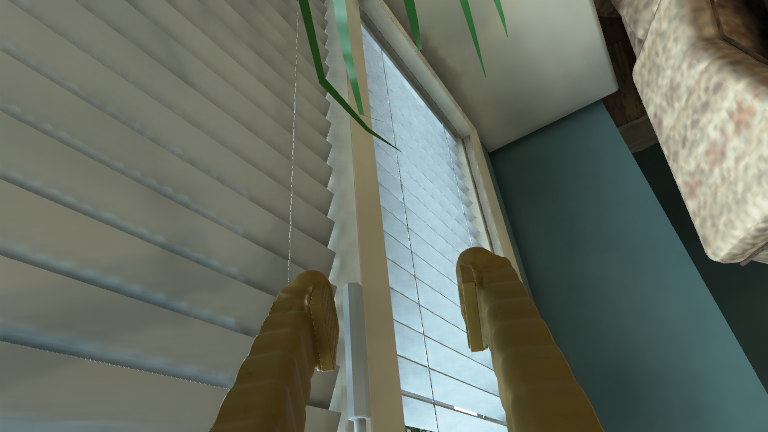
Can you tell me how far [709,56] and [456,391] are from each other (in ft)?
2.221

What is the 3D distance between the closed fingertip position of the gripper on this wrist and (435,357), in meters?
0.382

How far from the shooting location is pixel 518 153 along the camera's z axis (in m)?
1.281

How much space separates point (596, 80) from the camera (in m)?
1.146

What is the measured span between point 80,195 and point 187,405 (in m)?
0.141

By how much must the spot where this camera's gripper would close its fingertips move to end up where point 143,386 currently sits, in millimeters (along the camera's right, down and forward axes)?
(-140, 51, 18)

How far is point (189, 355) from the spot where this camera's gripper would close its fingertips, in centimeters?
14.9

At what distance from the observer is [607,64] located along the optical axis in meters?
1.109

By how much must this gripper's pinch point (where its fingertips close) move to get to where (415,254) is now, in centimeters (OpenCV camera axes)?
(3.6, 0.9, 37.4)

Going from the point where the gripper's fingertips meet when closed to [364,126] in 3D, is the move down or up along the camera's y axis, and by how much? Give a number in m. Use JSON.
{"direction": "up", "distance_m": 0.115}

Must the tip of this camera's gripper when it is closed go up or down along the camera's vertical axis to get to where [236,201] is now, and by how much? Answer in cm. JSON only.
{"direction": "up", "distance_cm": 5.5}

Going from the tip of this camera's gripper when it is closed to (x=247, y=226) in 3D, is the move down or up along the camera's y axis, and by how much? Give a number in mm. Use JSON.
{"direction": "up", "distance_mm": 34}

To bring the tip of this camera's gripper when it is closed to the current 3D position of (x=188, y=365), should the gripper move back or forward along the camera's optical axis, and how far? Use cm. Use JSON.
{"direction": "forward", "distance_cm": 5.4}

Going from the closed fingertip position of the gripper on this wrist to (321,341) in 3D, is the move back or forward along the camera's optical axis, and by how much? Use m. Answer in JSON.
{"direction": "back", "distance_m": 0.033}

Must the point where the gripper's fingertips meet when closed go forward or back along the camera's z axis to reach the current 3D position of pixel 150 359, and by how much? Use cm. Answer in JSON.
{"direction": "forward", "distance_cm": 3.6}

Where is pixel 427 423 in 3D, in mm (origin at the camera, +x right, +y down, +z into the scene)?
(50, 240, 517)

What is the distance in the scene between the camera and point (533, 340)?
0.446ft

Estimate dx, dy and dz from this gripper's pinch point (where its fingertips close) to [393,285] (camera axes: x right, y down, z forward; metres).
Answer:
(0.006, 0.045, 0.341)

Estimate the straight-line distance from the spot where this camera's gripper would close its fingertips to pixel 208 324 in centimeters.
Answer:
14.3

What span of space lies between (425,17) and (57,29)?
79.1 cm
